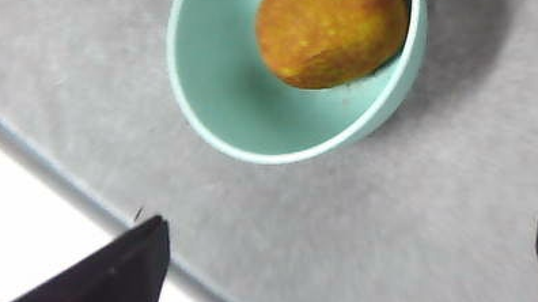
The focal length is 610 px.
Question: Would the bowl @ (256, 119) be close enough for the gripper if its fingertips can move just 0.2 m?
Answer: yes

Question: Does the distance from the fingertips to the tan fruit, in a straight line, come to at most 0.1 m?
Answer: no

